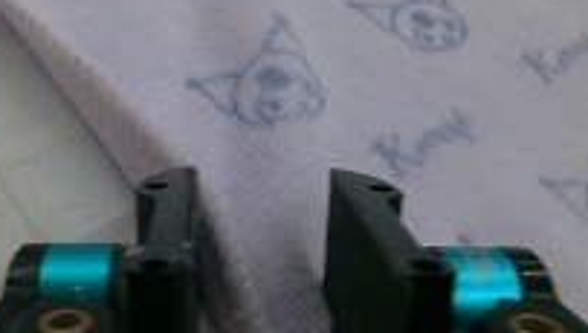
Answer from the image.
[request] Along the viewing direction, how far away is point x=99, y=209 (centimeters)?
[reply] 11.1 cm
[request] What depth would a depth sensor at the camera report for point x=53, y=128 (centimeters)?
[reply] 11.5 cm
[request] i need the depth for point x=7, y=131
(in centimeters)
[reply] 11.4 cm
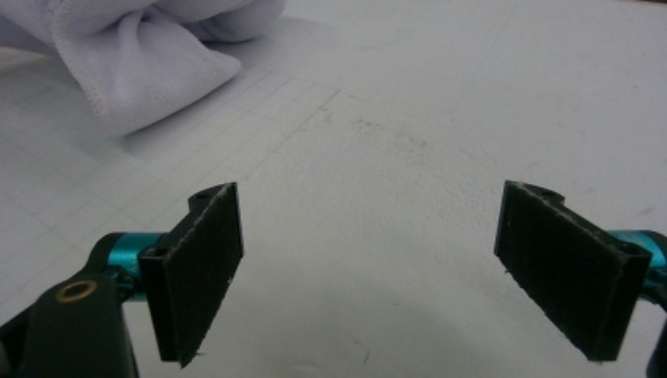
[request] Along the viewing direction, how far away is point x=367, y=40 (centimeters)?
[reply] 28.1 cm
[request] What depth would a depth sensor at the camera report for point x=532, y=222 (centimeters)?
[reply] 8.5 cm
[request] i need the depth for the towel @ x=142, y=54
(in centimeters)
[reply] 19.2 cm
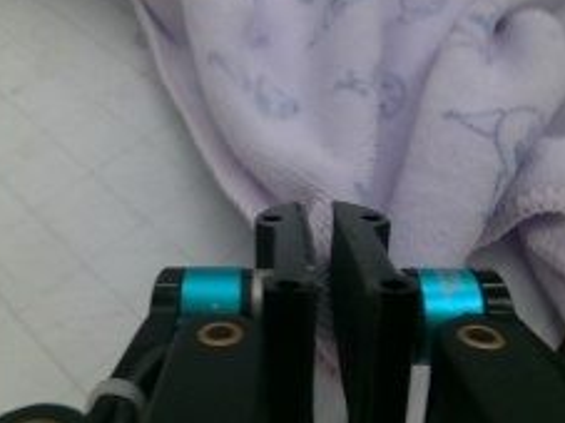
[request] Along the viewing direction, how far away is point x=100, y=6 (centimeters)?
[reply] 20.5 cm
[request] What depth would a depth sensor at the camera report for the cloth @ x=431, y=75 (centimeters)?
[reply] 16.0 cm
[request] i need the depth for point x=270, y=421
(in centimeters)
[reply] 8.0 cm
